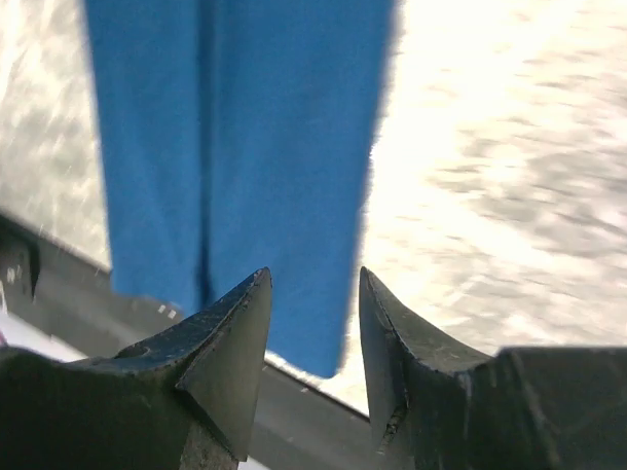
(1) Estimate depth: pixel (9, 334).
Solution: Approx. 19.1 inches.
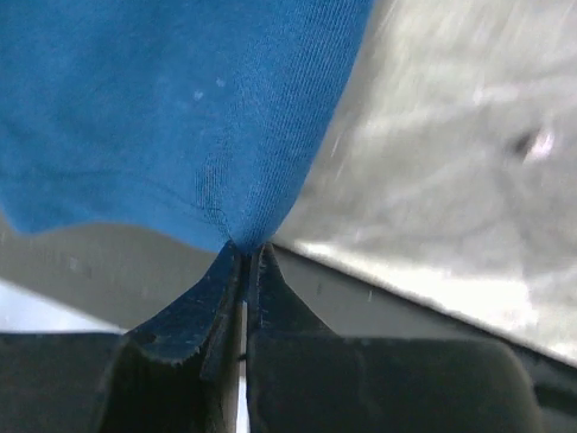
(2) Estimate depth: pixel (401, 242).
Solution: Approx. 5.8 inches.
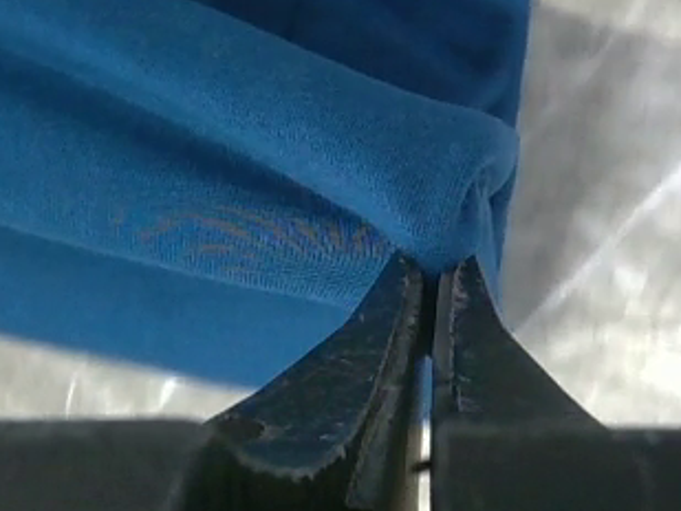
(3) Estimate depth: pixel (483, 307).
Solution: Approx. 4.5 inches.
